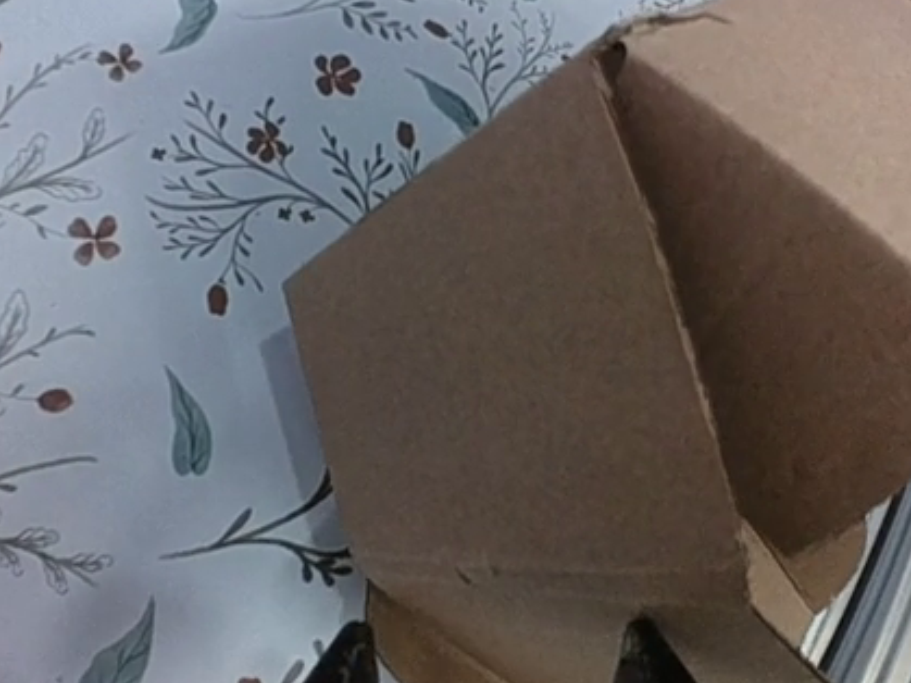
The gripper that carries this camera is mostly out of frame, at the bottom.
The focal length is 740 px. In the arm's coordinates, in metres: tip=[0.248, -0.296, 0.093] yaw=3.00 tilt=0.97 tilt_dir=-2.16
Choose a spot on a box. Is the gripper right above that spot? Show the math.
Box: at (627, 362)
Going straight down, the gripper lands at: (297, 618)
Gap right in the picture ≈ 0.002 m
Gap up in the picture ≈ 0.038 m
Picture right, in the arm's axes = (cos(yaw), sin(yaw)) = (cos(3.00), sin(3.00)) = (-0.990, 0.141)
Picture up, in the arm's axes = (-sin(yaw), cos(yaw)) = (-0.141, -0.990)
Move = gap right · picture right + gap up · picture up = 0.002 · (-0.990, 0.141) + 0.038 · (-0.141, -0.990) = (-0.007, -0.037) m
New position = tip + move = (0.248, -0.296) + (-0.007, -0.037) = (0.241, -0.333) m
Distance to move = √((-0.007)² + (-0.037)²) = 0.038 m
Lined up (within 0.02 m)? 0.038 ≥ 0.02, so no
